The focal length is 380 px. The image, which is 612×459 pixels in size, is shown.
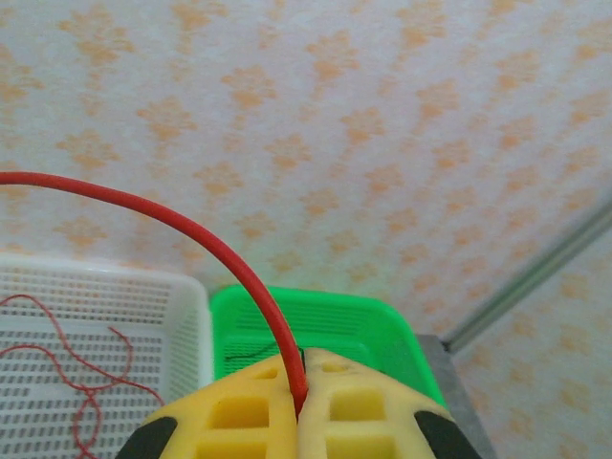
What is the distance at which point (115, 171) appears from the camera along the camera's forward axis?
429mm

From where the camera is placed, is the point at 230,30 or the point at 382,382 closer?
the point at 382,382

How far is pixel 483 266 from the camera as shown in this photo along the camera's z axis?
0.713 metres

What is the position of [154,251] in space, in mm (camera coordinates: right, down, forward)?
(-205, 29, 524)

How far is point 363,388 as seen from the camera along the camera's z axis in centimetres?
7.1

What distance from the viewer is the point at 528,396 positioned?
0.718m

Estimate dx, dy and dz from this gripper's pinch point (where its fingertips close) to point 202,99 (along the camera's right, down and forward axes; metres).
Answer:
(-0.105, -0.171, 0.298)

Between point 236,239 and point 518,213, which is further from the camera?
point 518,213

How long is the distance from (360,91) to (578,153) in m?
0.369

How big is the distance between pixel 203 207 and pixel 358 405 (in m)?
0.445

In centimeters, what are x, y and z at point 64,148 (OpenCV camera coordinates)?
(-25.3, -8.7, 39.9)

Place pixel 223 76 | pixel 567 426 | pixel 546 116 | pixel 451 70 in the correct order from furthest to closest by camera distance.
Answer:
pixel 567 426 → pixel 546 116 → pixel 451 70 → pixel 223 76

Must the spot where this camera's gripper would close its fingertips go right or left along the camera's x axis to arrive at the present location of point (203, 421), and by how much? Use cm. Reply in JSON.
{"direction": "left", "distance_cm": 1.7}

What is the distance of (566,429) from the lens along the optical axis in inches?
25.63

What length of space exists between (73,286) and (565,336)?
81.7cm

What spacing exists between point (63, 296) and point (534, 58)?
2.200ft

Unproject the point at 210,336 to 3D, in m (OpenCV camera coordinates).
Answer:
(-0.122, 0.143, 0.507)

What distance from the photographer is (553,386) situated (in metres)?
0.680

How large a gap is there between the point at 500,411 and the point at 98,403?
74.1cm

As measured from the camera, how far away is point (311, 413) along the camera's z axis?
0.207ft

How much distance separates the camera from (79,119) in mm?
381

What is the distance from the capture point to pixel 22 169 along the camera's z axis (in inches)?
15.97

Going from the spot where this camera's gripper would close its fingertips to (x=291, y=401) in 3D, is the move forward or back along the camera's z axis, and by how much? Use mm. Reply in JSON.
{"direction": "back", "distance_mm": 26}

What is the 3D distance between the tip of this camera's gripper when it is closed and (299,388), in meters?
0.023

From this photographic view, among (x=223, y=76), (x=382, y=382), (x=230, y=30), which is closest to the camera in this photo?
(x=382, y=382)

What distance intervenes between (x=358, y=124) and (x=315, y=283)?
0.298 meters

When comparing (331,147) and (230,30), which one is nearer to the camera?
(230,30)
